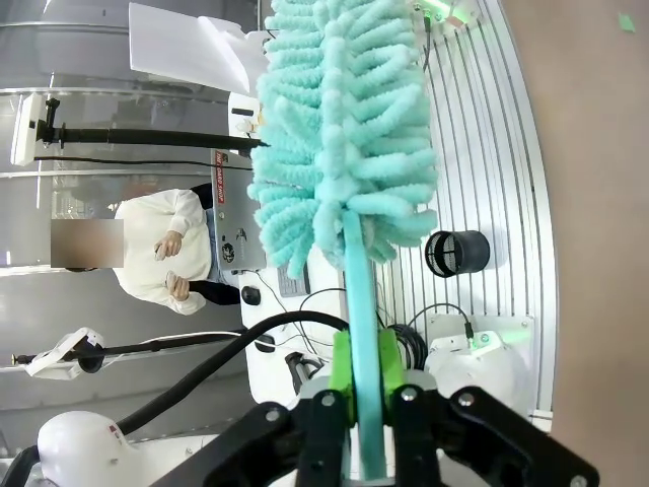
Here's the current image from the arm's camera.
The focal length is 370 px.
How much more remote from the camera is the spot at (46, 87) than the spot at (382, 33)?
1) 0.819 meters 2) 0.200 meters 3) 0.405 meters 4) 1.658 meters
4

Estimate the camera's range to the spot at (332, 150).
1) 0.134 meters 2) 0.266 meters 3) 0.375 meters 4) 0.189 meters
1

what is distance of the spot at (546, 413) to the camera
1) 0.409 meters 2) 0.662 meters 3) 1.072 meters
1

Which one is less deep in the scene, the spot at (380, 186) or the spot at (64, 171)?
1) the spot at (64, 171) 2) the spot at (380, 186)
2

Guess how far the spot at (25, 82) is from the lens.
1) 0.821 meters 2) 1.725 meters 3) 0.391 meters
2

